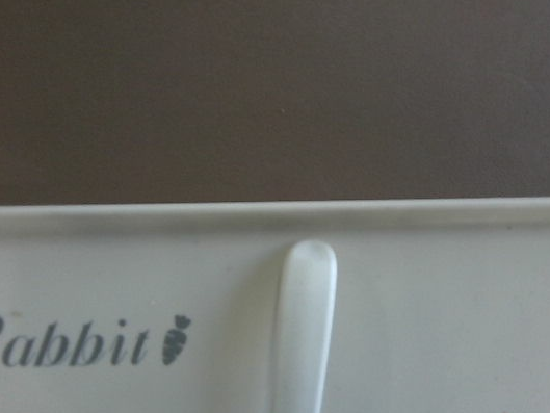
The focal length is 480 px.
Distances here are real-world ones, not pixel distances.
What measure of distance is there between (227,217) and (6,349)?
3.33 inches

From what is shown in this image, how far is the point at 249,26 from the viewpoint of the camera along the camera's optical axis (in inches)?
6.29

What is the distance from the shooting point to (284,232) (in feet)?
0.522

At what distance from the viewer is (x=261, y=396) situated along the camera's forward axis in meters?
0.161

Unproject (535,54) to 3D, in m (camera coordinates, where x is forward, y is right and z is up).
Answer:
(0.157, 0.088, 0.051)

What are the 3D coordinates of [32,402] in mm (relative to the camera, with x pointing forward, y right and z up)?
(163, -80, -65)

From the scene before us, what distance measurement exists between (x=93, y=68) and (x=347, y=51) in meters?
0.084

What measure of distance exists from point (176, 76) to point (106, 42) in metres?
0.025

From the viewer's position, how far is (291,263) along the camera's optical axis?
0.159m

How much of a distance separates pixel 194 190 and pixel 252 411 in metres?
0.076

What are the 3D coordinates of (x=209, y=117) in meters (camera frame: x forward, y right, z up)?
(0.161, -0.022, 0.030)

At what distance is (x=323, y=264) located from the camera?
0.159m

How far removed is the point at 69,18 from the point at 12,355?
11.2cm

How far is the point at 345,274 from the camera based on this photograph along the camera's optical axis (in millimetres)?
159

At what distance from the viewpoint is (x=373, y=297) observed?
159 mm

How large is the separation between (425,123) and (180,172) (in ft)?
0.274

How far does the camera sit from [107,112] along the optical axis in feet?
0.530

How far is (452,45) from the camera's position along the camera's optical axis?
0.158m
